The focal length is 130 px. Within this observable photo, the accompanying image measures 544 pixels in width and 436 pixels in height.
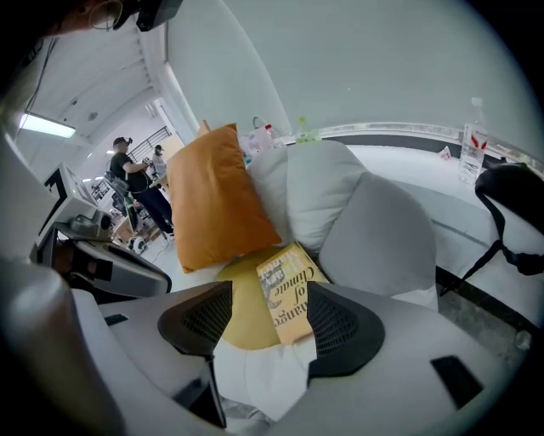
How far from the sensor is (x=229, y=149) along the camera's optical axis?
1.393ft

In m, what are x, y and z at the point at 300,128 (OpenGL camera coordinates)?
(0.116, 0.356, -0.448)

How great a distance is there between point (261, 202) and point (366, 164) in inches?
15.44

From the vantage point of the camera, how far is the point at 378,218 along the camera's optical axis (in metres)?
0.210

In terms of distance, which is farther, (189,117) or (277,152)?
(189,117)

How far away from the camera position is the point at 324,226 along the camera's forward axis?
330 millimetres

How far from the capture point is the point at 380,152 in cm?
39.7

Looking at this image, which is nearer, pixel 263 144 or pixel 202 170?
pixel 202 170

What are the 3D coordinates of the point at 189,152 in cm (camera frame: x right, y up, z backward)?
(-29.9, 24.0, -40.2)

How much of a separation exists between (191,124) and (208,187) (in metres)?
2.072

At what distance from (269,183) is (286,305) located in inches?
14.33

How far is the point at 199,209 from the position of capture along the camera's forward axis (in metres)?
0.372

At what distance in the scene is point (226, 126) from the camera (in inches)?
17.62

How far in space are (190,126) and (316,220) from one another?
231.4 cm

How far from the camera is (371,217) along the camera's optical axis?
222 millimetres

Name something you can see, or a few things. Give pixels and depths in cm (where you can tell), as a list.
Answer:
- orange pillow [212,196]: 36.7 cm
- water bottle [470,140]
- white pillow [314,184]: 32.3 cm
- grey pillow [378,230]: 20.6 cm
- black bag [510,204]
- book [289,285]: 30.8 cm

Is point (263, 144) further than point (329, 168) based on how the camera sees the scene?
Yes

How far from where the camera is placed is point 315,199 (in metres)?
0.324
